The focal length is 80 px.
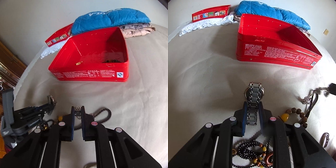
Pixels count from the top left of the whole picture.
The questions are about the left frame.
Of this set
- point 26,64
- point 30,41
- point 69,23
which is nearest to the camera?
point 69,23

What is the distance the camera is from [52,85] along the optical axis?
0.30 meters

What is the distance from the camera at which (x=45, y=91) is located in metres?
0.30

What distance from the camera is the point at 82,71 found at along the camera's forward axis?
0.21 m

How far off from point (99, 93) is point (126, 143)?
0.525ft

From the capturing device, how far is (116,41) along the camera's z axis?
296 millimetres

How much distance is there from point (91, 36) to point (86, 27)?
91 mm

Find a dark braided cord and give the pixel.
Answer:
(109,114)

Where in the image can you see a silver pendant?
(77, 114)

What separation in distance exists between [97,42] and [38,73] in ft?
1.25

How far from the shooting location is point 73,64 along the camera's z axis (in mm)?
317

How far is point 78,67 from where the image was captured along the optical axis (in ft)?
0.64

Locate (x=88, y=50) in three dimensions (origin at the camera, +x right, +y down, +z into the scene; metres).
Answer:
(0.023, -0.152, 0.338)

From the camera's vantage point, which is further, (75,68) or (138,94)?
(75,68)

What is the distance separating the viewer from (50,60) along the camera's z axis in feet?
1.46

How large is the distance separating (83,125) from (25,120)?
0.15m

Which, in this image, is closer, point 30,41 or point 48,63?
point 48,63

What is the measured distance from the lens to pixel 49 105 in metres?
0.21

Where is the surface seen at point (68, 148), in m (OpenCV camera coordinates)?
(-0.035, 0.158, 0.146)
